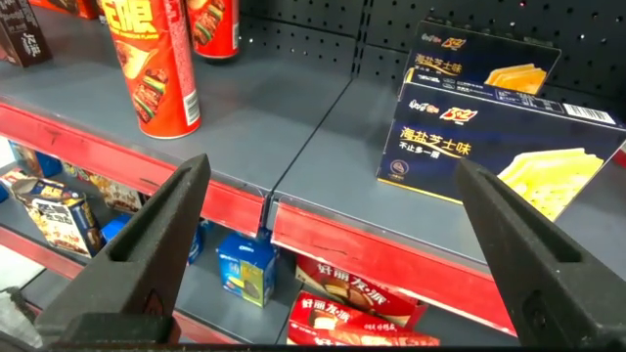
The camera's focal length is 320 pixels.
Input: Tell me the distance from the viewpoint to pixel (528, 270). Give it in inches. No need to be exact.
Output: 3in, roughly.
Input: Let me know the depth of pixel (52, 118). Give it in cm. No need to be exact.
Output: About 36cm.
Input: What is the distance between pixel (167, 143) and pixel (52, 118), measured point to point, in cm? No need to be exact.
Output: 15cm
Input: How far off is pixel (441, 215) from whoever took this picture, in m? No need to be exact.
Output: Somewhere near 0.30m.
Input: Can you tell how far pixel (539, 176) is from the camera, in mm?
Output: I'd say 276mm.
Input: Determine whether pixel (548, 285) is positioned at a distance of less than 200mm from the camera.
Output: yes
